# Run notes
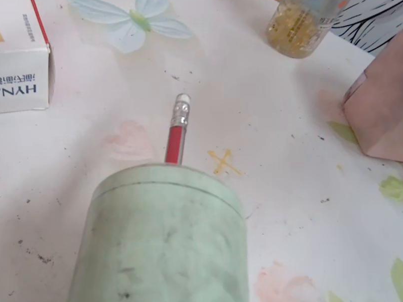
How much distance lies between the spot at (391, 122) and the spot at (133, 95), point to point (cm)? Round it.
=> It's about 19cm.
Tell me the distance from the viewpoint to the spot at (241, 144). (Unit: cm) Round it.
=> I'd estimate 26cm.
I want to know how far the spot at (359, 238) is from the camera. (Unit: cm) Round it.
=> Somewhere near 25cm.
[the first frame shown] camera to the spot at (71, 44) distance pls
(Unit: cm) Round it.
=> Somewhere near 26cm.
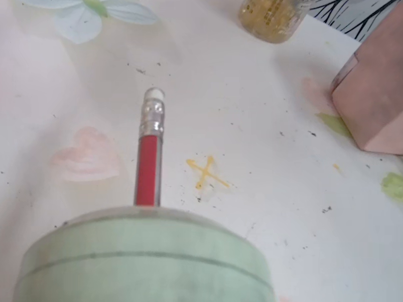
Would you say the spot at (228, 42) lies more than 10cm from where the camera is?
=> yep
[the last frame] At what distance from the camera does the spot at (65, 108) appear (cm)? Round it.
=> It's roughly 18cm from the lens.
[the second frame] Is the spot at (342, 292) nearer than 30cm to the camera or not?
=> yep
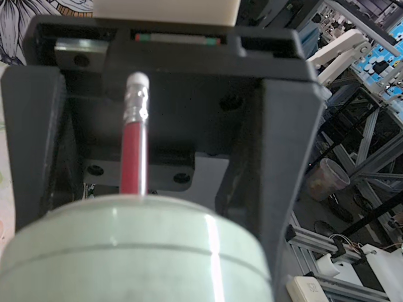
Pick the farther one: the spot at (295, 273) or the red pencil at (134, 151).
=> I'd go with the spot at (295, 273).
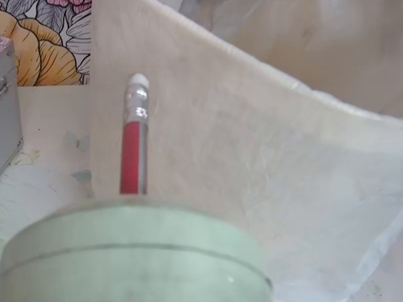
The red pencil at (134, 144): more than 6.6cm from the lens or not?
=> yep
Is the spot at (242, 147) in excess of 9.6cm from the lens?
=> yep
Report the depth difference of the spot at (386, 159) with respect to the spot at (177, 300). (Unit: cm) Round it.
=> Approximately 14cm.
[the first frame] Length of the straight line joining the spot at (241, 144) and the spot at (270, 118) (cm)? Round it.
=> My estimate is 5cm.
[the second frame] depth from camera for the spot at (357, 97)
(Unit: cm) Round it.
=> Maybe 27cm.
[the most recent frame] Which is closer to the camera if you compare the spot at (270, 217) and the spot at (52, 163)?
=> It's the spot at (270, 217).
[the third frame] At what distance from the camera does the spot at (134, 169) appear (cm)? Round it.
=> Somewhere near 9cm.
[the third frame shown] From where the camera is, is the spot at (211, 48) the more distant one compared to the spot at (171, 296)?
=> yep
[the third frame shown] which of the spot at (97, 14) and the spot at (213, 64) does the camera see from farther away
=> The spot at (97, 14) is the more distant one.
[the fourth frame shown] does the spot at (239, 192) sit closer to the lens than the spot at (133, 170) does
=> nope
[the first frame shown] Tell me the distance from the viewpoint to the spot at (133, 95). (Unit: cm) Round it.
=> That's 25cm.
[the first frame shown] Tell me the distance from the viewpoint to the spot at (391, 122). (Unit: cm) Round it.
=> The camera is 28cm from the spot at (391, 122).
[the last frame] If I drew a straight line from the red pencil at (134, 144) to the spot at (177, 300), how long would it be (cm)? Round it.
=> 5cm
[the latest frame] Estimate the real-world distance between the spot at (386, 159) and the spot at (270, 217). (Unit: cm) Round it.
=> Looks like 7cm.
